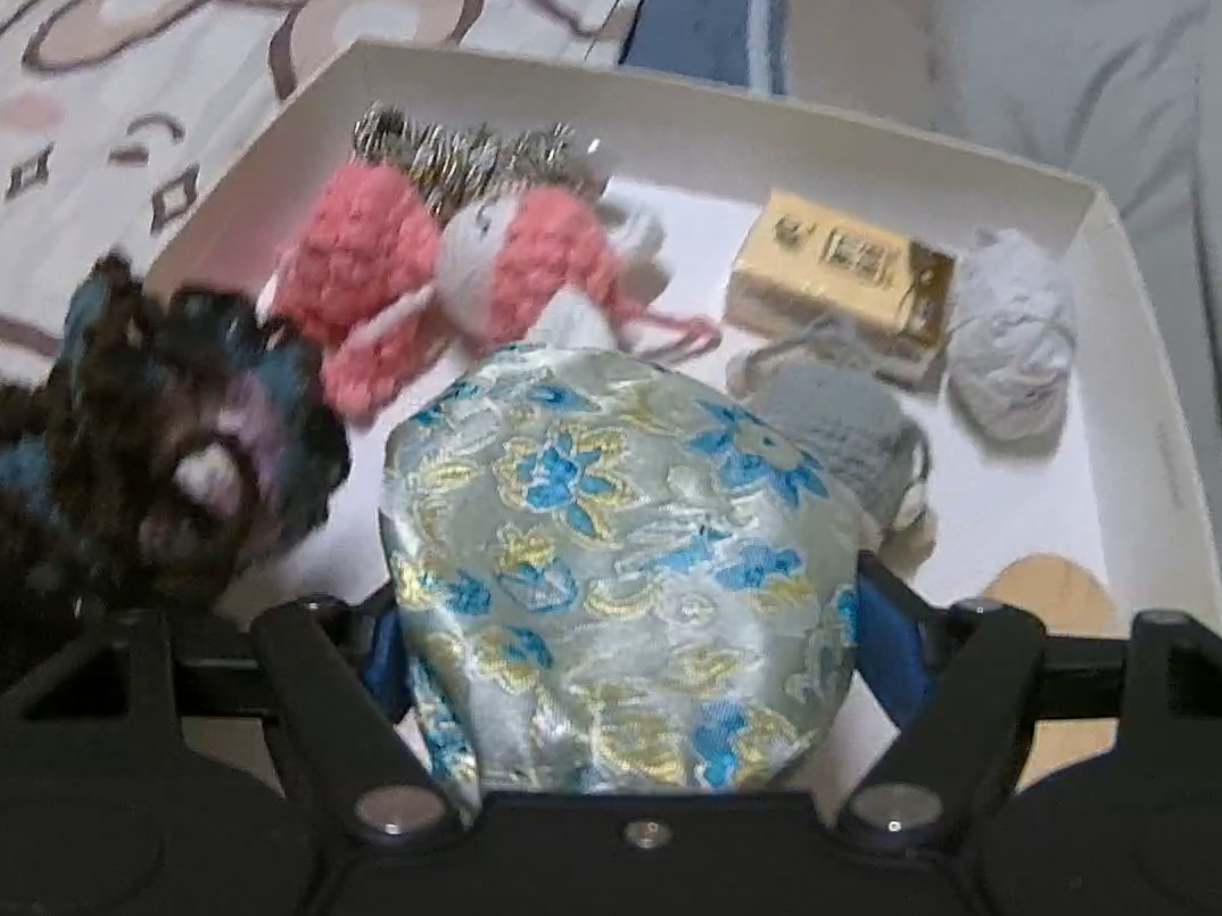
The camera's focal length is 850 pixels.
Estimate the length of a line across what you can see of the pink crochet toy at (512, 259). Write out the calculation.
True size ≈ 13.3 cm
Edges: (276, 308), (659, 229)
Apparent size = sqrt((659 - 276)^2 + (308 - 229)^2) = 391 px
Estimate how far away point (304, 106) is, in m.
0.29
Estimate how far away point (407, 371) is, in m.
0.26
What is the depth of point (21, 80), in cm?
35.0
